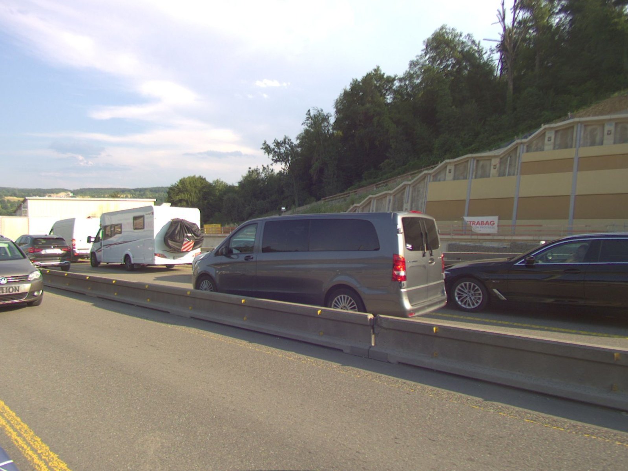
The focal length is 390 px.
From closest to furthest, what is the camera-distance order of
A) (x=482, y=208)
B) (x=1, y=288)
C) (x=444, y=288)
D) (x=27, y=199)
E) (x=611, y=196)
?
(x=444, y=288) < (x=1, y=288) < (x=611, y=196) < (x=482, y=208) < (x=27, y=199)

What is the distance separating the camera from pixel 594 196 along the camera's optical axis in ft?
134

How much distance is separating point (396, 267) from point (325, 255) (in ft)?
3.99

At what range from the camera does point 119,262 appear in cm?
1716

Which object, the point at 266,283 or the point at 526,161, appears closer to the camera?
the point at 266,283

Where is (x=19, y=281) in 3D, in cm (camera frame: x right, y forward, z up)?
(-650, 816, -98)

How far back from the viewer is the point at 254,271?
718 cm

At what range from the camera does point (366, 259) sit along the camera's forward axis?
5.83m

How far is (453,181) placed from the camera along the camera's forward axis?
4913 cm

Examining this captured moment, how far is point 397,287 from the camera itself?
5.50 meters

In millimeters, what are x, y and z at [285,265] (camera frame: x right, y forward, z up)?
(-489, 6737, -504)

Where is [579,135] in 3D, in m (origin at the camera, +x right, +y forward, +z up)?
(26.95, 42.20, 9.92)

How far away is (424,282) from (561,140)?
1838 inches

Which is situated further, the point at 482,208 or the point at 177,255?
the point at 482,208

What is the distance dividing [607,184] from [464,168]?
540 inches

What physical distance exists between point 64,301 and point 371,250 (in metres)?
7.60

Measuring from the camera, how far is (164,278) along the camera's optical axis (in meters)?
14.3

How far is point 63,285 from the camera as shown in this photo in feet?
35.7

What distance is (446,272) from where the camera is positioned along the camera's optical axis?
5437 mm

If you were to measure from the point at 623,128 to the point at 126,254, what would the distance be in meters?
47.0

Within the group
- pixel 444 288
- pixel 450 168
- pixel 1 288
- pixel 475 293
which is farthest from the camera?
pixel 450 168

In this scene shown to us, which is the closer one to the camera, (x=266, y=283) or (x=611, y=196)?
(x=266, y=283)

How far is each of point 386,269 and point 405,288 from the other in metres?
0.36
